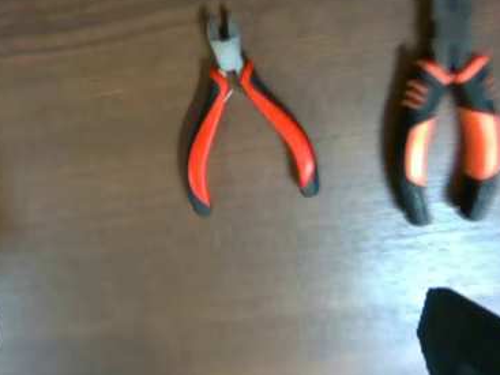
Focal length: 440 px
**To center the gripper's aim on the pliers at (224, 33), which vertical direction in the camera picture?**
Going by the hand-eye camera, the hand must shift toward the pliers at (224, 33) up.

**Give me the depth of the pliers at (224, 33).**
In this image, the depth of the pliers at (224, 33) is roughly 23.1 centimetres.

